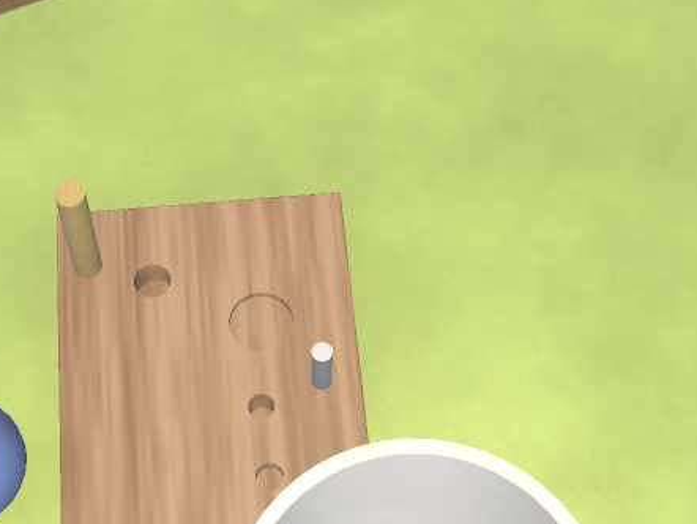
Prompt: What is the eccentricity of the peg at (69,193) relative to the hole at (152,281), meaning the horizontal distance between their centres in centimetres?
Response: 2

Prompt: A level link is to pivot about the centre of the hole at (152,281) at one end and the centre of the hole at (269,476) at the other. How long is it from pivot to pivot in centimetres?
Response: 8

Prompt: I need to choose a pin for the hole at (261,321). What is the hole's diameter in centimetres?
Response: 2

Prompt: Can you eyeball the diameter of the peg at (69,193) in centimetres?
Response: 1

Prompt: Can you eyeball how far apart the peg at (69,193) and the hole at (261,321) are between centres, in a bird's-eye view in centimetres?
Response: 6

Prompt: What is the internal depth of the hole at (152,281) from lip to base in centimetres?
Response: 1

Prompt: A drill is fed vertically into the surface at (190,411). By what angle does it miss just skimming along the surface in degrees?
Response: 90

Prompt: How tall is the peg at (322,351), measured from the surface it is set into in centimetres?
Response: 2

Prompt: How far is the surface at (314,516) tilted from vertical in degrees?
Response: 0

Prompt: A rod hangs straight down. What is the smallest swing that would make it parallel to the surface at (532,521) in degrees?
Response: 0

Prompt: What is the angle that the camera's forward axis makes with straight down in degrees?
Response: 27

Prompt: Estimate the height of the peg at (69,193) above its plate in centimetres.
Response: 5

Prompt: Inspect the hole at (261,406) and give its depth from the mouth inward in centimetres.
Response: 1

